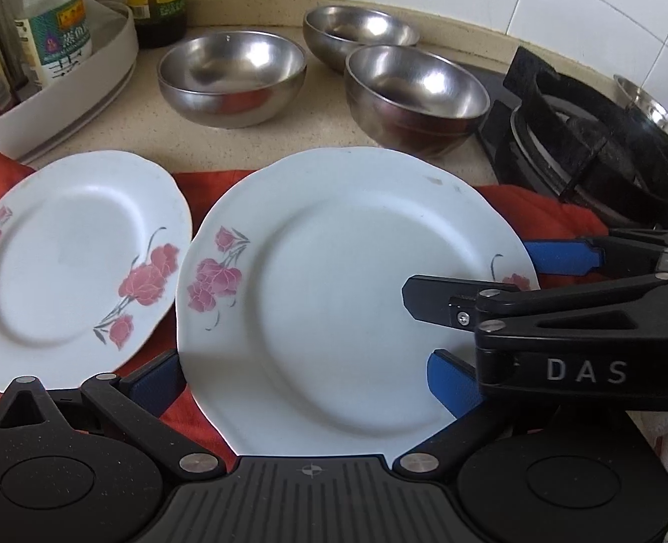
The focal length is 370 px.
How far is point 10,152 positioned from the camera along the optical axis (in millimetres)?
205

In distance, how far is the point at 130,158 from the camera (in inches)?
8.67

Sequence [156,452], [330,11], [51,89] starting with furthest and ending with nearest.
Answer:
[330,11]
[51,89]
[156,452]

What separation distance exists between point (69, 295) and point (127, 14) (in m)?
0.323

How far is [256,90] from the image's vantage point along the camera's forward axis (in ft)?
0.721

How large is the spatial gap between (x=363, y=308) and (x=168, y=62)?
0.245 m

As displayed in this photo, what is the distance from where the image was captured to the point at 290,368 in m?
0.144

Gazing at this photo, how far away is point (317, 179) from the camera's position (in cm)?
18.3

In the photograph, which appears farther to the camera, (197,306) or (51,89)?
(51,89)

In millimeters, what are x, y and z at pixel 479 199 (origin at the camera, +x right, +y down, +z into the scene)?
(80, -38, 189)

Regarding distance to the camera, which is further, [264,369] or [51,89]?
[51,89]

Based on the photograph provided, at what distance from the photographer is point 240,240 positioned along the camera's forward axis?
0.161 meters

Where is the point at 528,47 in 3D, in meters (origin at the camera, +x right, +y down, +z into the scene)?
(0.290, -0.322, 0.417)

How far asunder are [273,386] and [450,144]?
205mm

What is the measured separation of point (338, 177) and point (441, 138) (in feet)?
0.322

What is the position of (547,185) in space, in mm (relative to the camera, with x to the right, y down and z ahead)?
(189, -74, 283)

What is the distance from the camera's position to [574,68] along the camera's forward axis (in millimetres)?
429

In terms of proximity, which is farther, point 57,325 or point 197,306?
point 57,325

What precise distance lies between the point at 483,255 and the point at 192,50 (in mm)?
274

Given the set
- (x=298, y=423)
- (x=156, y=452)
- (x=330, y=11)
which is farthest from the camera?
(x=330, y=11)

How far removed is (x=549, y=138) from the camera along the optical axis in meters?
0.271

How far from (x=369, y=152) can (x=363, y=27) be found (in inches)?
9.71

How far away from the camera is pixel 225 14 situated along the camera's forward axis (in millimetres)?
378
